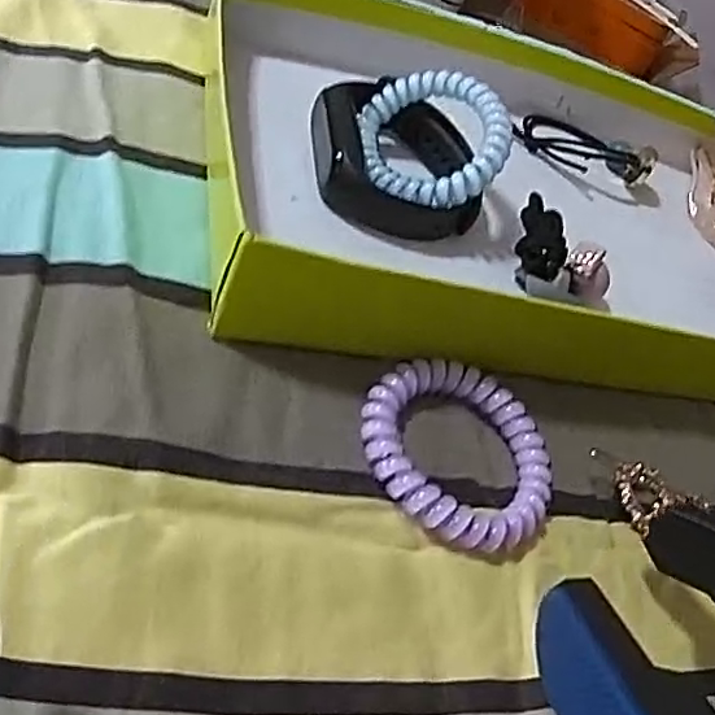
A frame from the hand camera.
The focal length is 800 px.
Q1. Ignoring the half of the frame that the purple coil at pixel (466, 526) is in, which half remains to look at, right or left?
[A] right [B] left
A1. B

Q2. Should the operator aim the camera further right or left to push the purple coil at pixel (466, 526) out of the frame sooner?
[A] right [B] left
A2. B

